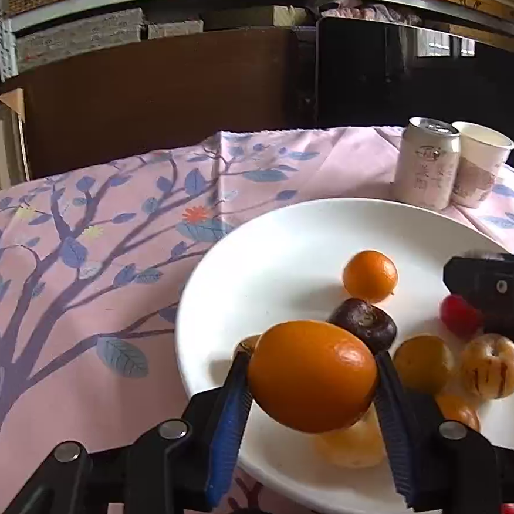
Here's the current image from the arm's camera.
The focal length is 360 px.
Viewing this image upside down (turned, not mirrored), which side of the can near (428, 158) is the big orange near (311, 372) on, right or left? Answer: right
Relative to the can near (428, 158), does the big orange near (311, 372) belong to the background or the foreground of the shot? Answer: the foreground
In the camera's image, would moving the can near (428, 158) straight to the left head it toward the big orange near (311, 372)? Answer: yes
If the screen darkens row by row starting at the top, which of the paper cup near (484, 147) or the big orange near (311, 372) goes dark first? Answer: the paper cup
